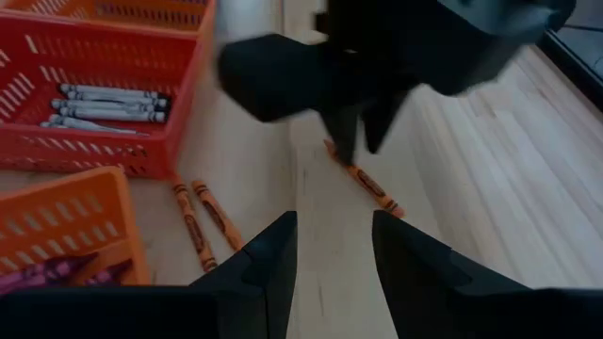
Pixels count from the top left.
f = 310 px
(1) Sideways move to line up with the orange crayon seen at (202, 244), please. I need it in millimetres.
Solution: Left by 76 mm
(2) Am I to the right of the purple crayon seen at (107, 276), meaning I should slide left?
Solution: Yep
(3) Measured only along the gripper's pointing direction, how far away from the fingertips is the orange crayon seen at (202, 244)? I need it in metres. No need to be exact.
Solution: About 0.07 m
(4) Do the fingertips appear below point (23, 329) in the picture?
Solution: Nope
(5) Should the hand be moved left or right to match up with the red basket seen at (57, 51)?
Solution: Left
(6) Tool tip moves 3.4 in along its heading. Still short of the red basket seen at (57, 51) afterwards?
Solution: Yep
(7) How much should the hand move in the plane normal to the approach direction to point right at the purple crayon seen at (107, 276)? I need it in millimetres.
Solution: Left by 122 mm, then down by 61 mm
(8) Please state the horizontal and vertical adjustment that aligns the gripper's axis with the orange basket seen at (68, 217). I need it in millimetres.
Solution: Left by 138 mm, then down by 25 mm
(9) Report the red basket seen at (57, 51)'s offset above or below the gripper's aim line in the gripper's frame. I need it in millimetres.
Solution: Up by 60 mm
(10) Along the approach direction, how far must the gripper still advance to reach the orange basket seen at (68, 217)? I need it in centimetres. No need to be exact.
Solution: About 5 cm
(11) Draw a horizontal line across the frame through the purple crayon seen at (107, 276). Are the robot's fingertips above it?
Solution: Yep
